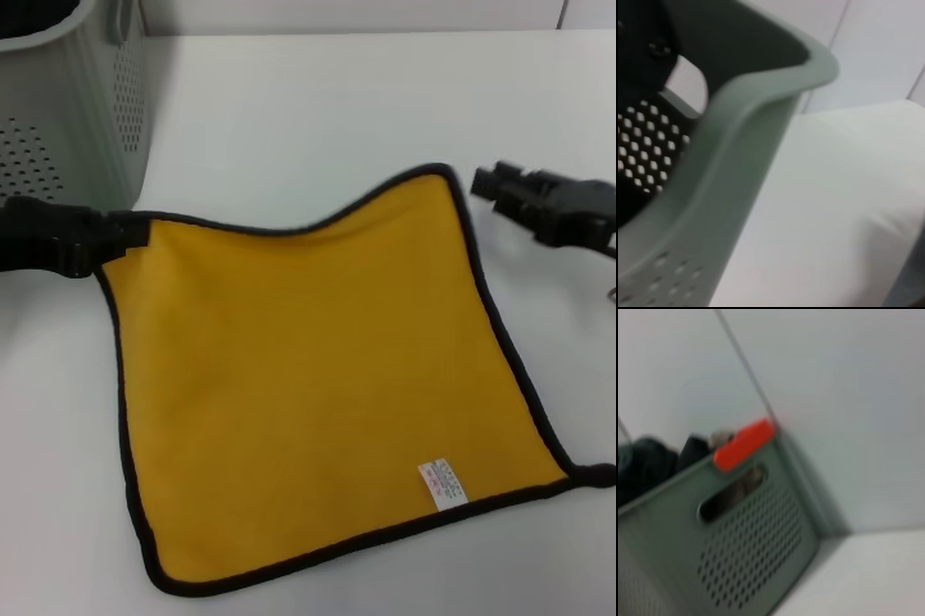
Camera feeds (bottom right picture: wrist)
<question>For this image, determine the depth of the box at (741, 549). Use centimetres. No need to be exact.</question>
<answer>Measured from the camera, the box at (741, 549) is 47 cm away.</answer>
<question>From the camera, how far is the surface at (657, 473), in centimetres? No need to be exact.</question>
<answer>The depth of the surface at (657, 473) is 55 cm.</answer>
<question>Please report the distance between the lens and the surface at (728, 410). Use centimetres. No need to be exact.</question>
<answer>The distance between the lens and the surface at (728, 410) is 58 cm.</answer>
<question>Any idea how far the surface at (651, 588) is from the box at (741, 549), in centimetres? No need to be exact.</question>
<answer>The surface at (651, 588) and the box at (741, 549) are 11 cm apart.</answer>
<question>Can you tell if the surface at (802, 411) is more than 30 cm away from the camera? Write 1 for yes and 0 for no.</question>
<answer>1</answer>
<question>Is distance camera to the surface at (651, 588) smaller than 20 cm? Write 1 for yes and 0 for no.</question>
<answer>0</answer>
